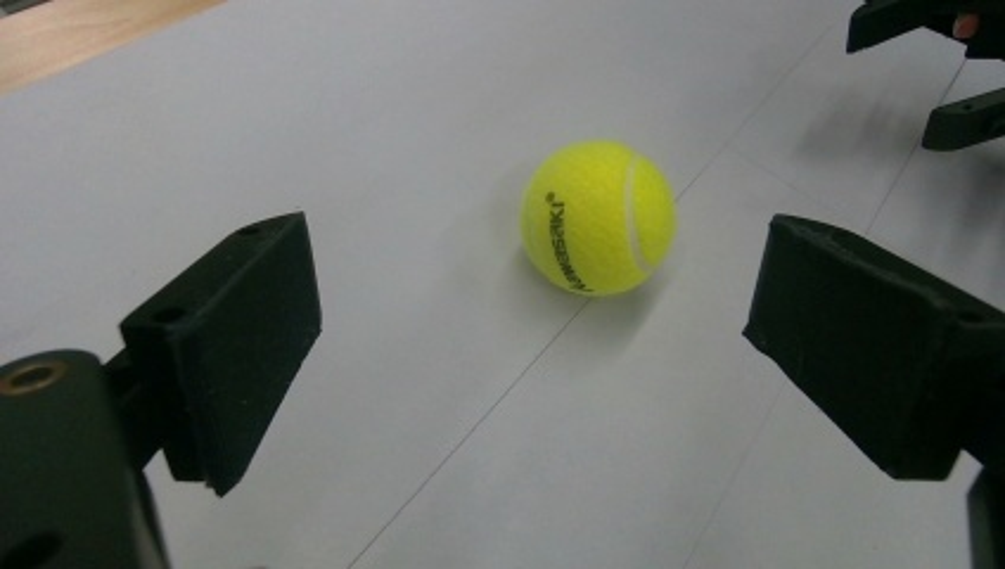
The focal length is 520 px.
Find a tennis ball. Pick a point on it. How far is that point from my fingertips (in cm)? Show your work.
Where the fingertips would meet: pixel (525, 262), depth: about 10.8 cm
Tennis ball: pixel (598, 219), depth: about 19.6 cm
Forward = object depth - fingertip depth = 19.6 - 10.8 = 8.8 cm
Right of the fingertips: about 3.2 cm
Down from the fingertips: about -2.0 cm
Straight-line distance = sqrt(forward^2 + right^2 + down^2) = sqrt(8.8^2 + 3.2^2 + (-2.0)^2) = 9.6 cm
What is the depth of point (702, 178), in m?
0.297
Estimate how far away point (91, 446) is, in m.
0.052
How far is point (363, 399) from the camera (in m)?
0.205
